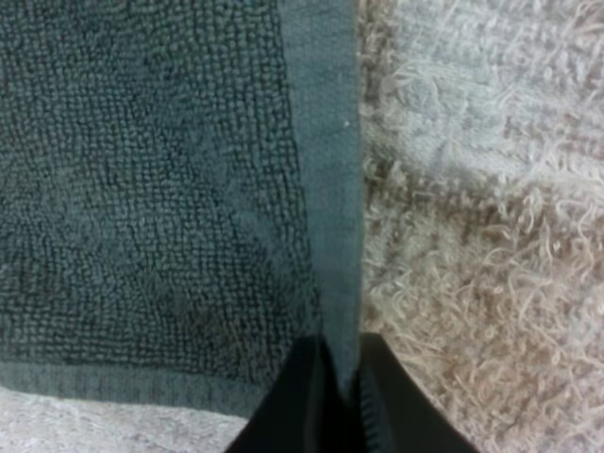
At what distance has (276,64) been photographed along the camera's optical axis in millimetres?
123

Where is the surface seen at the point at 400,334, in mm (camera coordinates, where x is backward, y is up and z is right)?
(-147, -25, 23)

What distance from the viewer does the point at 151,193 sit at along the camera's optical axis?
141 millimetres

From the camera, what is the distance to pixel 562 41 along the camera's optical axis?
0.121 meters

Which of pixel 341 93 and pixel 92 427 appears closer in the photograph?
pixel 341 93

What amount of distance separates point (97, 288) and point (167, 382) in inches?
1.20

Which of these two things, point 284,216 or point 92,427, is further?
point 92,427

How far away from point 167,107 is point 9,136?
0.140ft

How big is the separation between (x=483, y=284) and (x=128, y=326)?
3.50 inches

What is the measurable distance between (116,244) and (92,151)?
0.078 feet

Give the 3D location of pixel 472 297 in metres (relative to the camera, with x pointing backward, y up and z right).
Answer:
(-0.140, -0.015, 0.040)

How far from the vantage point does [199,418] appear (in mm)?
168

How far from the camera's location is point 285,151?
0.125 metres

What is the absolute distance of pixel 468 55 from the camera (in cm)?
12.5

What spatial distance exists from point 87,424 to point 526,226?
0.138 m

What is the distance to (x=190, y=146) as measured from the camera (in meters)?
0.135

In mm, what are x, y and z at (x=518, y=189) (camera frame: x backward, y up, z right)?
(-131, 10, 48)

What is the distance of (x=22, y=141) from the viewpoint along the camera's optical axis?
143 mm

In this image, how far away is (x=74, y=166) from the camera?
5.64 inches

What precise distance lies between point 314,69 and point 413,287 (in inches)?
2.27
